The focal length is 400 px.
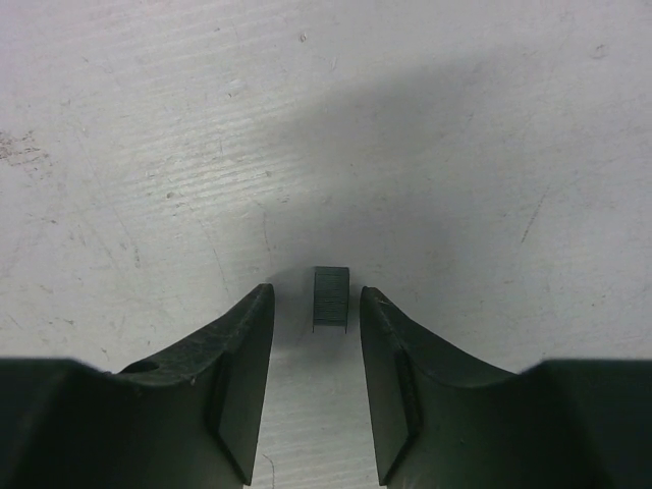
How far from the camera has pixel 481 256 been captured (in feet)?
0.485

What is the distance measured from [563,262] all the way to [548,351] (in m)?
0.036

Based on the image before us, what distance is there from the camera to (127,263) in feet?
0.488

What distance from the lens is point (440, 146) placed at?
0.140 metres

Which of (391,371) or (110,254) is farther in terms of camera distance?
(110,254)

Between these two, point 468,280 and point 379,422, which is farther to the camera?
point 468,280

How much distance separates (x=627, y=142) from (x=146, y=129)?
0.168 metres

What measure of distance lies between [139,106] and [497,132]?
124mm

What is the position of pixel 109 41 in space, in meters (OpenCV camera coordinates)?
(-0.072, -0.067, 0.132)

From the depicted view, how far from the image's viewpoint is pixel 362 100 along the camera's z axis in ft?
0.448

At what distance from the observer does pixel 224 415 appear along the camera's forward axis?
73 mm

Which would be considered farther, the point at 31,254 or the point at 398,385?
the point at 31,254

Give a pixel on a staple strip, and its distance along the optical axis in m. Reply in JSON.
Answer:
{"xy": [330, 297], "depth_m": 0.151}

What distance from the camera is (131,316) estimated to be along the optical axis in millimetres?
153

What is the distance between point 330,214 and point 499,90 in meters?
0.072

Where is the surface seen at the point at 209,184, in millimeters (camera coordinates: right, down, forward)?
(-41, -21, 142)

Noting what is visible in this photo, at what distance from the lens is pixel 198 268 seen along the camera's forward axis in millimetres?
149

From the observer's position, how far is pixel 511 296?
151 mm
